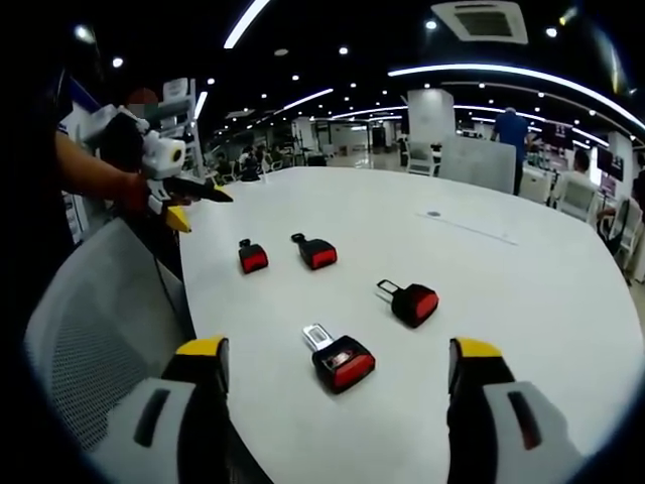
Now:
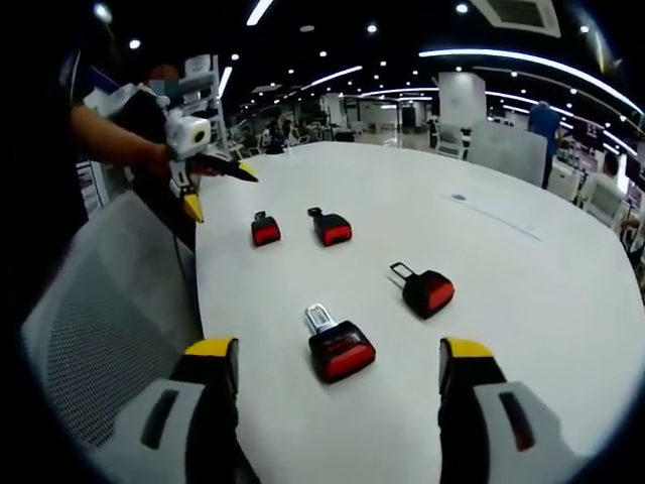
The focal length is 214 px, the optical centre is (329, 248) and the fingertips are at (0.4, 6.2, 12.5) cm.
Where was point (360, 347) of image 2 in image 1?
[361, 357]
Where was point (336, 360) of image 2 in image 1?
[340, 371]
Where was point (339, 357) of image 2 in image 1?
[343, 368]
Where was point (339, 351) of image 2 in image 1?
[342, 363]
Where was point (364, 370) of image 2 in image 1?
[366, 378]
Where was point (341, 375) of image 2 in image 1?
[346, 385]
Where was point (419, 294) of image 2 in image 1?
[407, 306]
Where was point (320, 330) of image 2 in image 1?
[321, 347]
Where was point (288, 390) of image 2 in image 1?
[298, 405]
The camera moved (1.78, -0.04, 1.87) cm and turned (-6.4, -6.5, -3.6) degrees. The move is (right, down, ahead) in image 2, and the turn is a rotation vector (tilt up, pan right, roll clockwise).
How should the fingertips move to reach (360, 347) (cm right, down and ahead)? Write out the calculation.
In image 1: (361, 357)
Lens distortion: small
Without the rotation = (361, 357) rotated by (6.4, 6.5, 3.6) degrees = (378, 333)
Shift in x = 378 − 360 = 18 px
Pixels from centre = 378 − 329 = 49 px
Depth = (focal length × move right − pixels from centre × move ahead) / shift = (214 × 1.78 − 49 × 1.87) / 18 = (380.92 − 91.63) / 18 = 289.29 / 18 = 16.1 cm
Right of the camera ≈ 2.5 cm
Down from the camera ≈ 8.1 cm
From the fingertips = (right, down, depth) − fingertips = (2.5, 8.1, 16.1) − (0.4, 6.2, 12.5) = (2.1, 1.9, 3.6) cm
Between the fingers? no
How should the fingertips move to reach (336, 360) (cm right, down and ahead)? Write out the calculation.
In image 1: (340, 371)
Lens distortion: large, but it has little effect on this depth
Without the rotation = (340, 371) rotated by (6.4, 6.5, 3.6) degrees = (357, 343)
Shift in x = 357 − 336 = 21 px
Pixels from centre = 357 − 329 = 28 px
Depth = (focal length × move right − pixels from centre × move ahead) / shift = (214 × 1.78 − 28 × 1.87) / 21 = (380.92 − 52.36) / 21 = 328.56 / 21 = 15.6 cm
Right of the camera ≈ 0.5 cm
Down from the camera ≈ 9.0 cm
From the fingertips = (right, down, depth) − fingertips = (0.5, 9.0, 15.6) − (0.4, 6.2, 12.5) = (0.1, 2.8, 3.1) cm
Between the fingers? no
